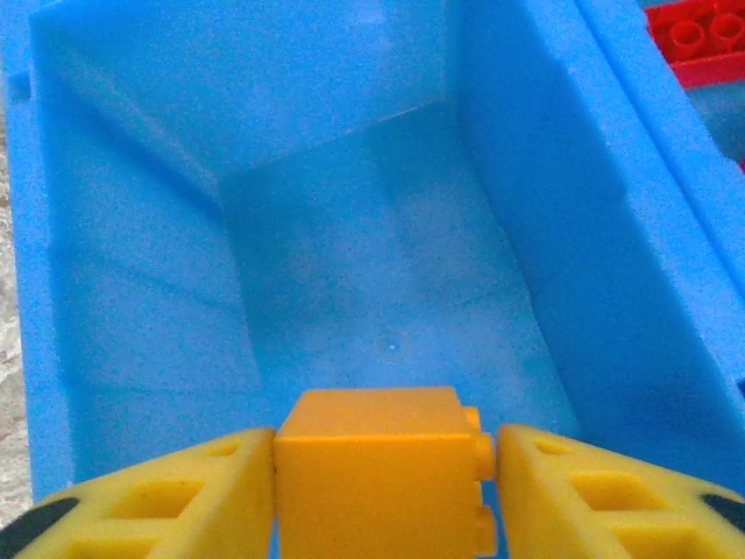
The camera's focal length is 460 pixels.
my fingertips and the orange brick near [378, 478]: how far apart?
approx 1.0 cm
